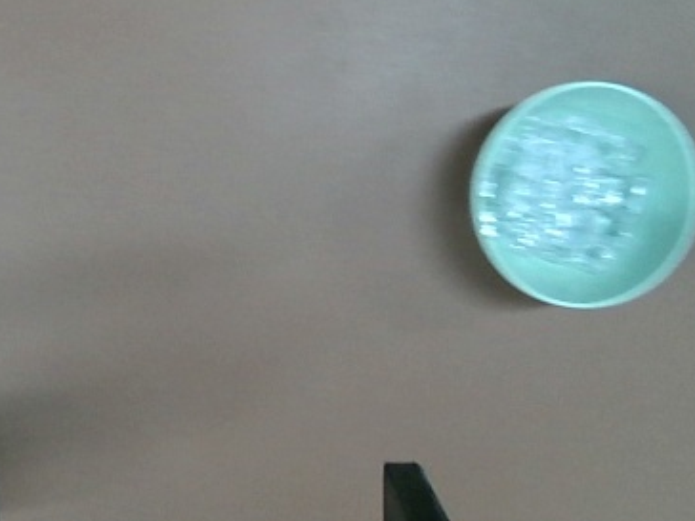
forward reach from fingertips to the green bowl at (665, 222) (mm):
291
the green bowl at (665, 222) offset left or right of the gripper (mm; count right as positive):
+276
